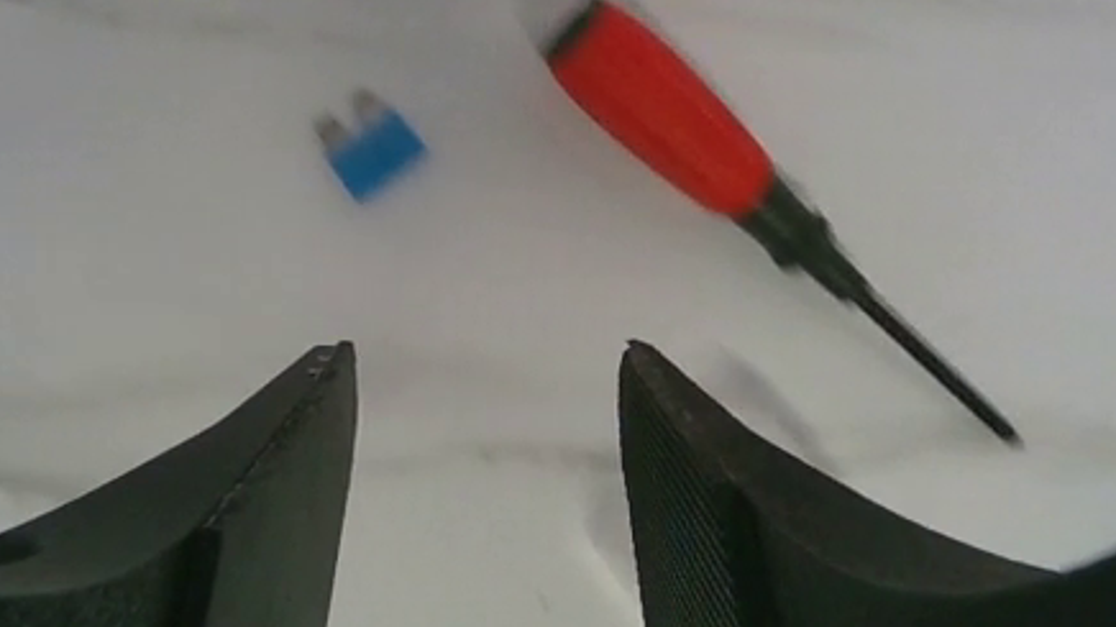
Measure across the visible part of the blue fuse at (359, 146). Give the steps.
Actual size ≈ 1.8 cm
Opposite edges: (332, 167), (400, 117)
Size in pixels = √((400 - 332)² + (167 - 117)²) = 84 px
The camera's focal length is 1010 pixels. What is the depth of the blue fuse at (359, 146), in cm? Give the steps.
Distance from the camera = focal length · actual size / size in pixels = 1010 · 1.8 / 84 = 21.6 cm
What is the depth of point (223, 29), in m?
0.210
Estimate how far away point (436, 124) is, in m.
0.223
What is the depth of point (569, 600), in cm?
23.0
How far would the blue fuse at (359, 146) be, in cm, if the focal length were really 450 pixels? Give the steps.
Distance from the camera = focal length · actual size / size in pixels = 450 · 1.8 / 84 = 9.6 cm
